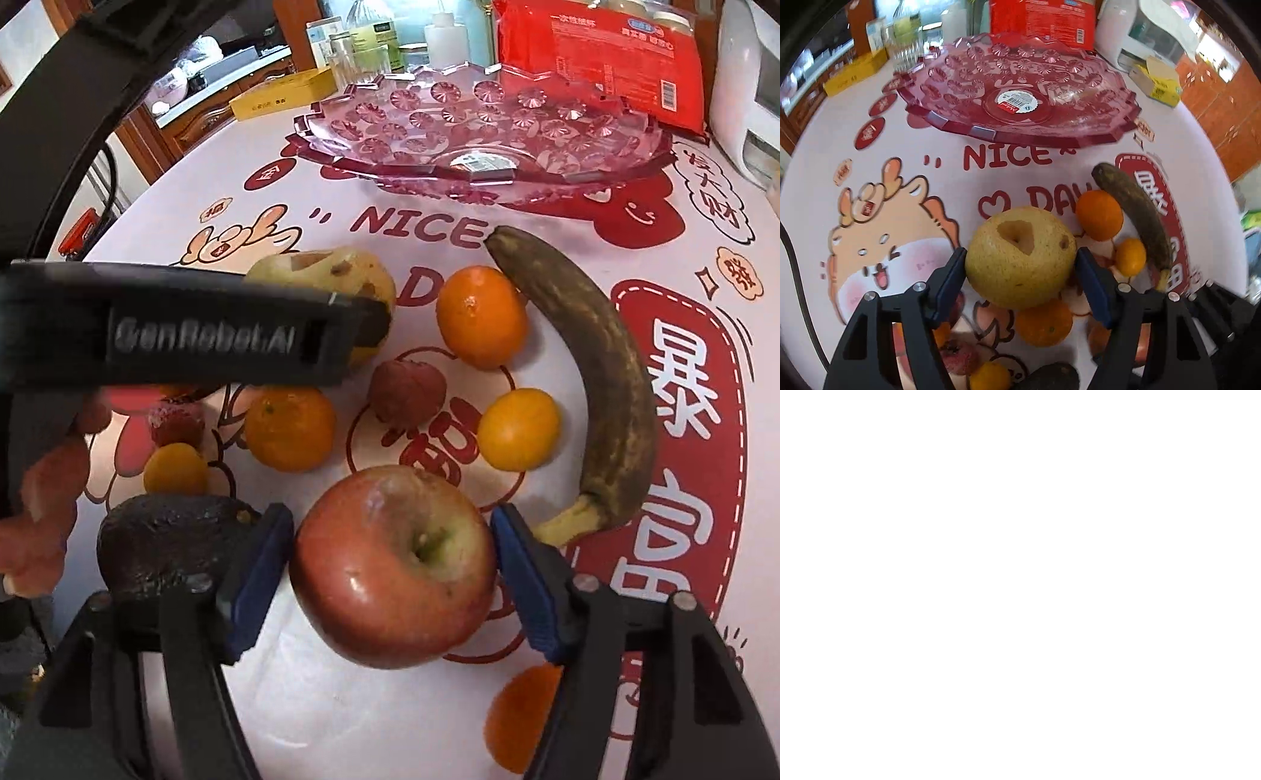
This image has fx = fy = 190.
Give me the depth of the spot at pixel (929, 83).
16.2 cm, roughly.
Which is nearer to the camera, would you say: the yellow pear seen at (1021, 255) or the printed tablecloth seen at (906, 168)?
Closer: the yellow pear
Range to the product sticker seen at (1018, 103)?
I'd estimate 21.9 cm.
